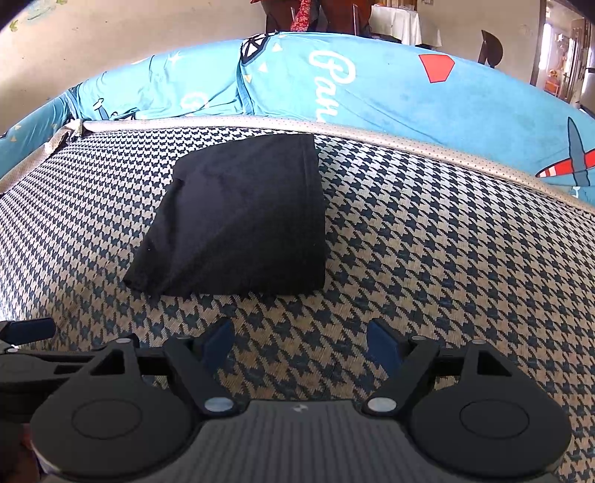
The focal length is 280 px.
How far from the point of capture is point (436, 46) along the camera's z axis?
162.0 centimetres

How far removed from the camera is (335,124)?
425 millimetres

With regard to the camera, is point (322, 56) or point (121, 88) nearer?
point (322, 56)

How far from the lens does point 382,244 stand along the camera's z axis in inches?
10.49

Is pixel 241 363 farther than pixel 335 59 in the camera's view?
No

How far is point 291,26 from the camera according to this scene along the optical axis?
3.824 ft

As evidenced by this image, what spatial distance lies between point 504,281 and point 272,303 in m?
0.229

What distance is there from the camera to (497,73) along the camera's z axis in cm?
28.9

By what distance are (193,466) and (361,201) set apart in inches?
11.86

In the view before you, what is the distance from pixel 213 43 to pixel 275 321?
0.566 metres

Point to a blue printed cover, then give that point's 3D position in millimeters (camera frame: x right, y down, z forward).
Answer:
[391,86], at (147, -277, 366)

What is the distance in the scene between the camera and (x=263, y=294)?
23.6 centimetres

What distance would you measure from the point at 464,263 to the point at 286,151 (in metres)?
0.230

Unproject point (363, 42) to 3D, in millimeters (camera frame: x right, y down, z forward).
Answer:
(106, -359, 349)

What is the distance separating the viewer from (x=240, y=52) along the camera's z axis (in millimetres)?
407

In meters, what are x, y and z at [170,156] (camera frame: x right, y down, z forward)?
(-0.218, -0.172, 0.411)

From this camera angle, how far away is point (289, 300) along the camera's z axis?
231 millimetres

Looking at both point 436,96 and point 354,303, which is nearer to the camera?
point 354,303
